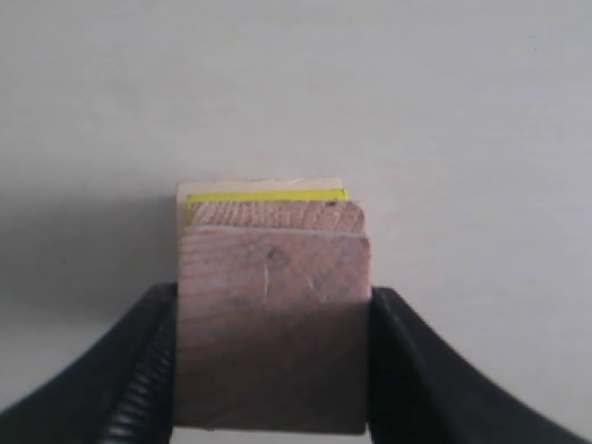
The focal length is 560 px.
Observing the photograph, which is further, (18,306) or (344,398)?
(18,306)

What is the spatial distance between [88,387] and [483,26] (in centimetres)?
34.6

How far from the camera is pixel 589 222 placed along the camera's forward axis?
35.5 cm

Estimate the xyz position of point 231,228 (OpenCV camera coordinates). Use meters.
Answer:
(-0.012, 0.001, 0.106)

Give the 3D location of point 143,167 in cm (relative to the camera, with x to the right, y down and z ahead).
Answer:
(-9.3, -3.3, 33.3)

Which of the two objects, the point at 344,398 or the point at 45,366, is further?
the point at 45,366

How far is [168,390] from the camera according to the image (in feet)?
0.256

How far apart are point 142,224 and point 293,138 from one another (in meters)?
0.106

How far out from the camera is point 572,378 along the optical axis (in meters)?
0.353

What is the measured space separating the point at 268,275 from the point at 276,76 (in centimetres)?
25.7

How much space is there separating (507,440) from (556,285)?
31.5cm

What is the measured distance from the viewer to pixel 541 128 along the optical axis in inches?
13.94

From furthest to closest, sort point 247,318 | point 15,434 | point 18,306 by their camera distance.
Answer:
point 18,306, point 247,318, point 15,434

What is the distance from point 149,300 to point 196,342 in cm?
1.6

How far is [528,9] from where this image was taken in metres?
0.354

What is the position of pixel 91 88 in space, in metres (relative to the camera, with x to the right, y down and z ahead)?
(-0.125, -0.081, 0.331)

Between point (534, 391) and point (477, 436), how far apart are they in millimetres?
315

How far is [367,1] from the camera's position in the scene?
13.62 inches

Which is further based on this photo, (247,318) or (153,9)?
(153,9)

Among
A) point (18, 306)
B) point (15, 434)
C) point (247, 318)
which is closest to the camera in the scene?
point (15, 434)

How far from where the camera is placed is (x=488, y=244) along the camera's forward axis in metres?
0.350

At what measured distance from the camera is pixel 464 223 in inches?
13.75

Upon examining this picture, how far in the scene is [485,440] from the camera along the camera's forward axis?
6.9cm
